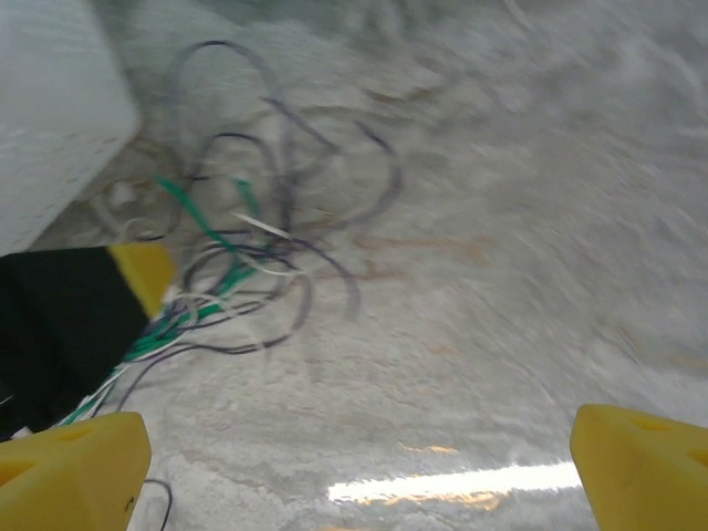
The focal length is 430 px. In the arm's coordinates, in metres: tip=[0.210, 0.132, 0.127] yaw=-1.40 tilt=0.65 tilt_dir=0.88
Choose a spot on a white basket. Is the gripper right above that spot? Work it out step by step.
White basket: at (68, 107)
Spot straight below the gripper: (471, 349)
Offset right in the image ≈ -0.191 m
Offset up in the image ≈ 0.125 m
Image right, in the arm's axes = (cos(yaw), sin(yaw)) = (cos(-1.40), sin(-1.40)) = (0.170, -0.985)
Image up, in the arm's axes = (-sin(yaw), cos(yaw)) = (0.985, 0.170)
Move = offset right * image right + offset up * image up = -0.191 * (0.170, -0.985) + 0.125 * (0.985, 0.170) = (0.091, 0.209) m
Goal = tip + move = (0.210, 0.132) + (0.091, 0.209) = (0.301, 0.341) m
Distance to move = sqrt(0.091^2 + 0.209^2) = 0.228 m
Lined up (within 0.02 m)? 0.228 >= 0.02, so no
